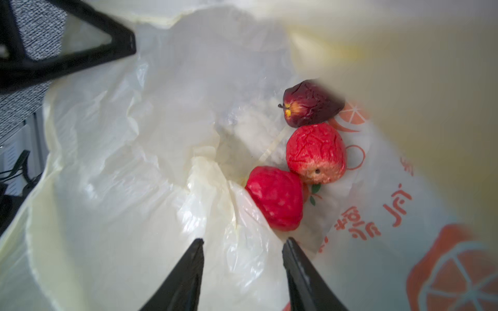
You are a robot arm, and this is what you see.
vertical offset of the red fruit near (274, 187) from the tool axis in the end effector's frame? 2.7 centimetres down
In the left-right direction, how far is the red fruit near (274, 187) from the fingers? 3.2 centimetres to the right
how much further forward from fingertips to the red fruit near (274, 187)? About 8.8 centimetres
